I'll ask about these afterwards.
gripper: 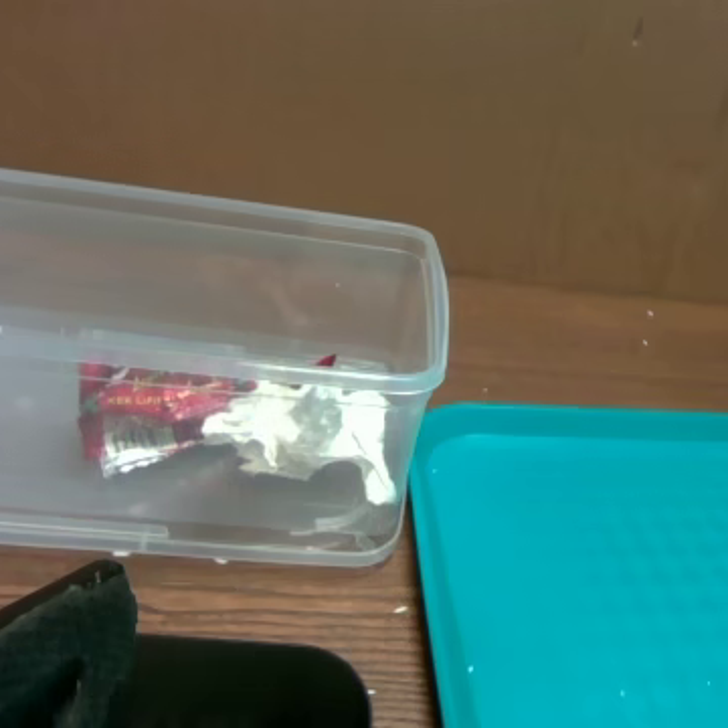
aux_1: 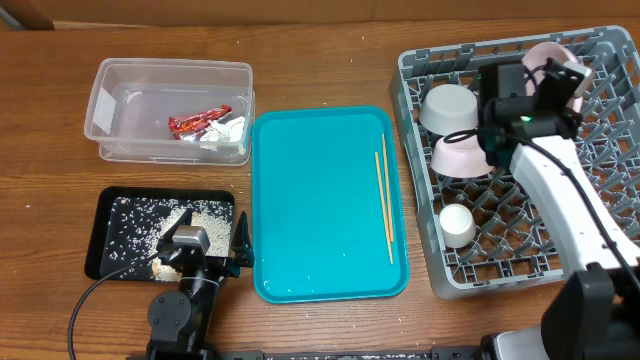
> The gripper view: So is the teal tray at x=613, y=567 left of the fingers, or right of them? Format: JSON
{"value": "right"}
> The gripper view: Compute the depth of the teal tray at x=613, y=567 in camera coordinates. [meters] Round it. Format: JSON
{"value_m": 0.33}
